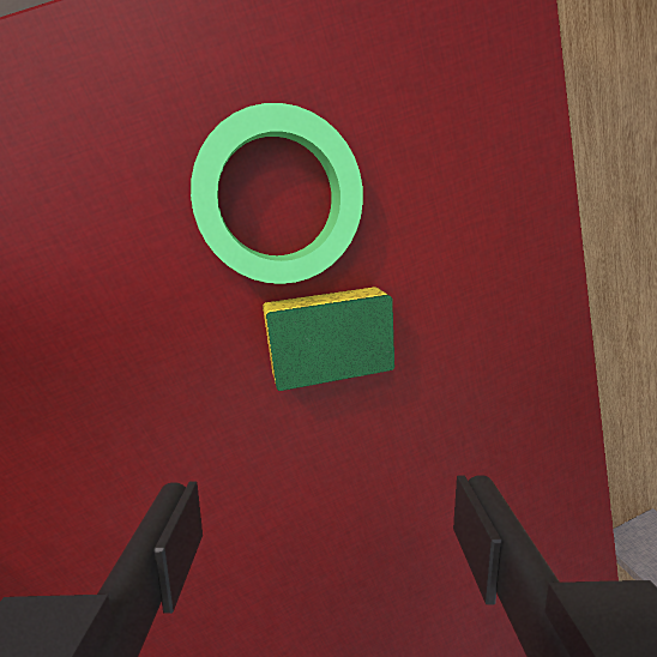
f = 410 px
(1) Estimate the distance between the camera and the sponge at 330,337. Report lengths in centimeters. Reply in plain English.
Solution: From the look of it, the sponge at 330,337 is 28.1 cm from the camera.
(2) Checking: how far is the point at 255,571 from the point at 13,258? Report lengths in centimeters. Reply in plain English.
Solution: Measured point to point, the point at 255,571 and the point at 13,258 are 31.2 cm apart.
(3) Please tell me the depth of the point at 255,571 as seen from the camera. Report lengths in centimeters. Reply in plain English.
Solution: The distance between the lens and the point at 255,571 is 36.8 cm.
